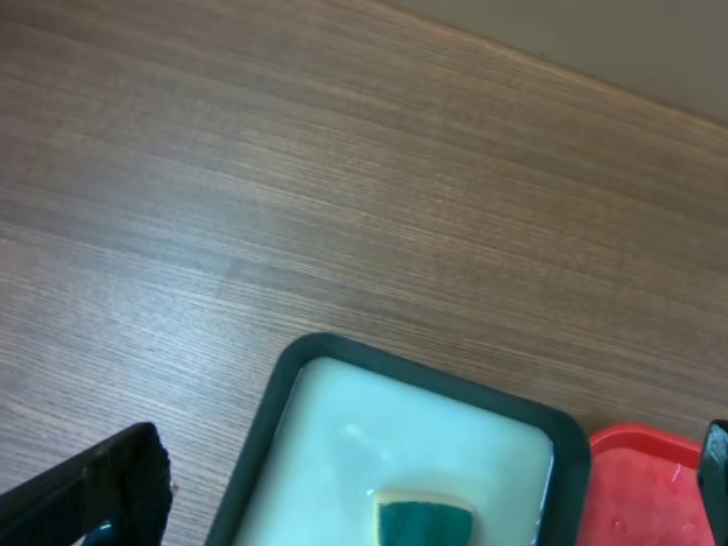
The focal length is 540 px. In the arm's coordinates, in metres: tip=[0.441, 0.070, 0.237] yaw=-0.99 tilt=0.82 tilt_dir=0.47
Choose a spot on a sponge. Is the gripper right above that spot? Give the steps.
Sponge: pixel (424, 523)
Going straight down, the gripper lands at: (382, 456)
Gap right in the picture: about 0.023 m
Gap up in the picture: about -0.034 m
Picture right, in the arm's axes = (cos(yaw), sin(yaw)) = (cos(-0.99), sin(-0.99)) = (0.549, -0.836)
Picture up, in the arm's axes = (-sin(yaw), cos(yaw)) = (0.836, 0.549)
Move = gap right * picture right + gap up * picture up = 0.023 * (0.549, -0.836) + (-0.034) * (0.836, 0.549) = (-0.016, -0.038) m
Target = tip + move = (0.441, 0.070) + (-0.016, -0.038) = (0.425, 0.032) m
Length of the move = sqrt((-0.016)^2 + (-0.038)^2) = 0.041 m
Lined up (within 0.02 m)? 0.041 >= 0.02, so no
